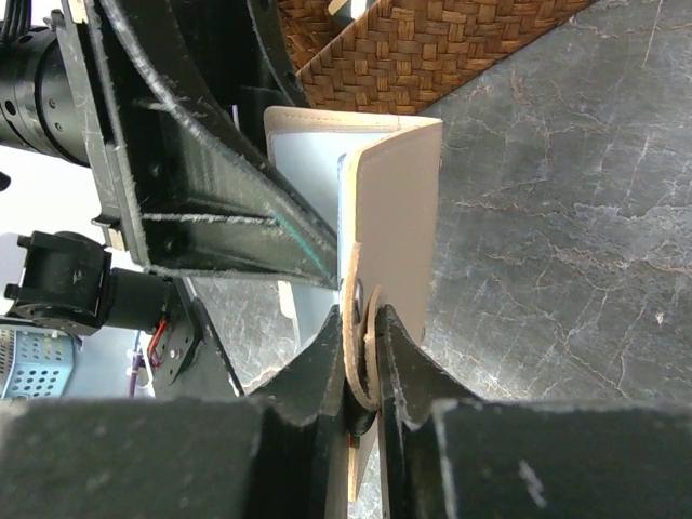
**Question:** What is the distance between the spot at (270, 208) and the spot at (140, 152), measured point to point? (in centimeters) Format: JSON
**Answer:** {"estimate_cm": 4.8}

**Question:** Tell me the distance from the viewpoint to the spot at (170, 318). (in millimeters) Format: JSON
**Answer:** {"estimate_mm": 509}

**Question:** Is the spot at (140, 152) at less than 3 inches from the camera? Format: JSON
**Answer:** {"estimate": false}

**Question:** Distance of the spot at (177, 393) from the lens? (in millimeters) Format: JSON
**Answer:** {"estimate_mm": 471}

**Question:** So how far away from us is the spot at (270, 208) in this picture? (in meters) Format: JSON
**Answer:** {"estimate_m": 0.159}

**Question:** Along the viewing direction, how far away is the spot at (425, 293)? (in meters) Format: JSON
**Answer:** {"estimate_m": 0.172}

